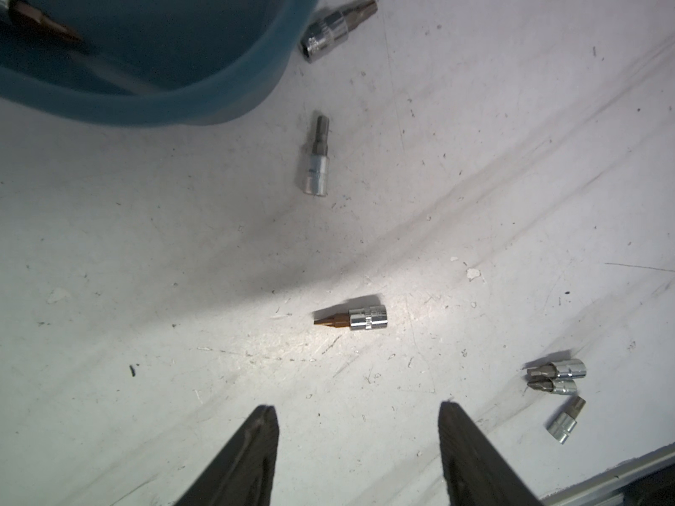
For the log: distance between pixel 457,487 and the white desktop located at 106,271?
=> The distance separating pixel 457,487 and the white desktop located at 106,271 is roughly 6.0 inches.
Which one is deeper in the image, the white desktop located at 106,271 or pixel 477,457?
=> Given pixel 477,457 and the white desktop located at 106,271, the farther one from the lens is the white desktop located at 106,271.
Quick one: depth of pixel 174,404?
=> The z-distance from the camera to pixel 174,404 is 5.8 inches.
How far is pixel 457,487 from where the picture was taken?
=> In camera coordinates, pixel 457,487 has a depth of 3.1 inches.
